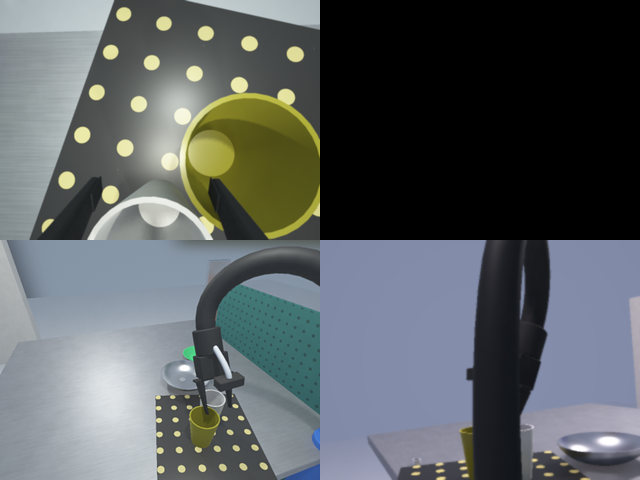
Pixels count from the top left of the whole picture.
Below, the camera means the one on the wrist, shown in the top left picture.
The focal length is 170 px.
What is the distance between the camera and the cup at pixel (151, 216)? Tell me briefly.
Around 178 mm.

Depth of the spot at pixel (170, 229) from the viewer? Tell me briefly.
Roughly 168 mm.

Relative to the camera, is the spot at pixel (255, 159) farther off than the spot at pixel (126, 172)? (Y/N)
N.

Camera distance of the spot at pixel (315, 39)? Answer in a sentence.
Its depth is about 198 mm.

What's the distance from my viewpoint to the spot at pixel (273, 7)? Tell me briefly.
Maybe 945 mm.

From the camera, how far is the spot at pixel (43, 212)? Answer in a sentence.
It's about 188 mm away.

What distance separates the spot at pixel (97, 175) from the camera? Tell me briefly.
Close to 191 mm.

